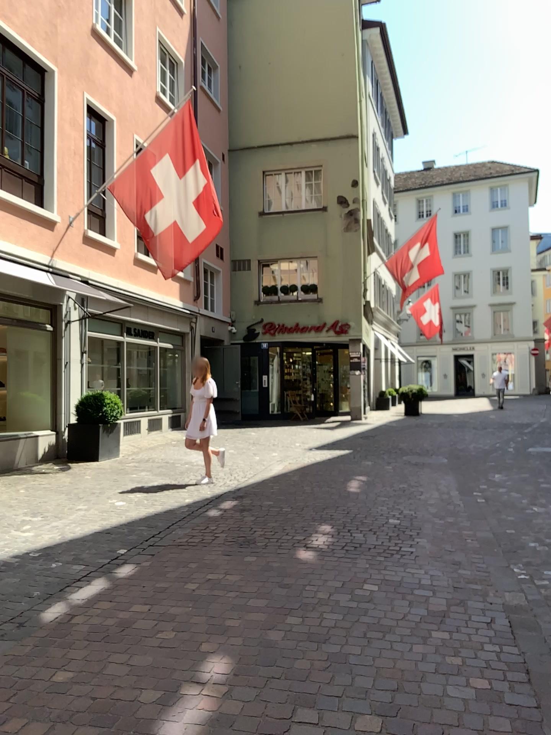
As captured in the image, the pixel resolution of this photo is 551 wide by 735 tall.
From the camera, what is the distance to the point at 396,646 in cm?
316

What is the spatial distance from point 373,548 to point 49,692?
258 centimetres

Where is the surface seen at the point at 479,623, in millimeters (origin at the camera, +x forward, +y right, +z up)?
(3473, 1139, -1448)

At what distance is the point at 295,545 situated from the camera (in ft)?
15.7

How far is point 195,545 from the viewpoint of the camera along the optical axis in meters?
4.93

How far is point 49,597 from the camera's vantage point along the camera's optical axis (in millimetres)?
3943

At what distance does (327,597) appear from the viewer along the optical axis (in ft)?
12.5

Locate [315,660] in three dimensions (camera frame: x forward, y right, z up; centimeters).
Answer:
(297, 19, -142)

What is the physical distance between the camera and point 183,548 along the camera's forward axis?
4875 mm

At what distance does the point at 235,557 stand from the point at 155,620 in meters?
1.16

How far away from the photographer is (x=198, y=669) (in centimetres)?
288

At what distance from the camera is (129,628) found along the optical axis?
11.1 ft

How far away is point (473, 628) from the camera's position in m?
3.39

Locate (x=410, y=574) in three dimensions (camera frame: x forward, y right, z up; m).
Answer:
(4.14, 0.90, -1.40)
